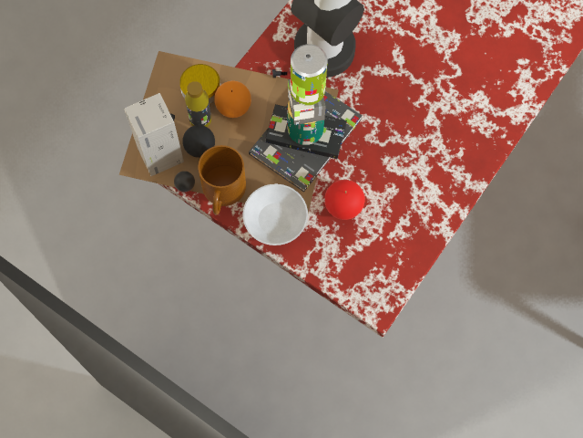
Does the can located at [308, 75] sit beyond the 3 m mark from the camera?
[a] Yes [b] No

[b]

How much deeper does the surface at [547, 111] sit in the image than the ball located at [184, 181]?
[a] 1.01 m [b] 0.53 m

[a]

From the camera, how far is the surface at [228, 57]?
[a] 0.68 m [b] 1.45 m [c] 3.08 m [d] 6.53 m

[c]

